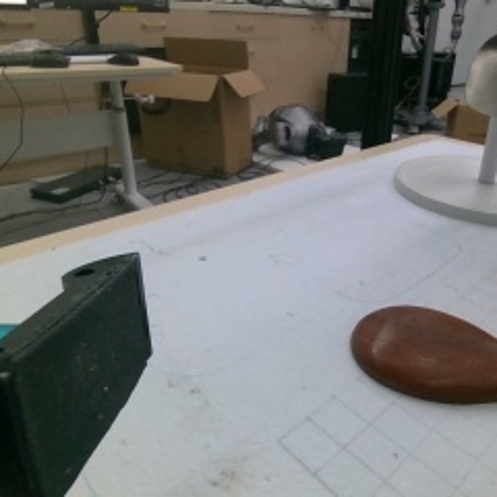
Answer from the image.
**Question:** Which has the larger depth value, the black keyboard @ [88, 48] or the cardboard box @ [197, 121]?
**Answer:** The cardboard box.

